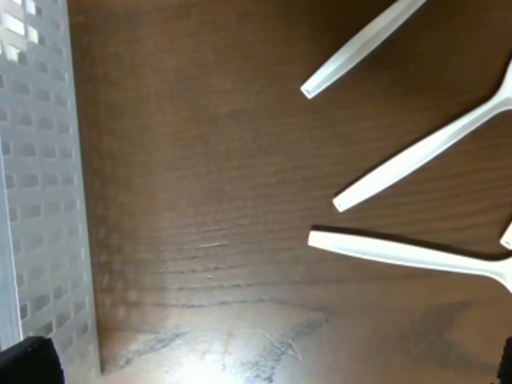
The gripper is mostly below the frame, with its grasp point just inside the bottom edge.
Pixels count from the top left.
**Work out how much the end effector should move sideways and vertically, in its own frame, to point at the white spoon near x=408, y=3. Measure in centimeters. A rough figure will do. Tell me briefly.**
Move the gripper 7cm right and 6cm up.

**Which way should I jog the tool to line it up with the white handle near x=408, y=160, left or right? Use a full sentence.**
To bring the tool in line with the white handle near x=408, y=160, nudge it right.

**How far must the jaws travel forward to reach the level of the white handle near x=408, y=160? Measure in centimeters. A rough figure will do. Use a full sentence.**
To be level with the white handle near x=408, y=160, the gripper must still advance 17cm.

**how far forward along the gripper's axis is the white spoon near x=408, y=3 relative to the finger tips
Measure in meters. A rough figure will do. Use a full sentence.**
The gripper's remaining advance to be level with the white spoon near x=408, y=3 is 0.19m.

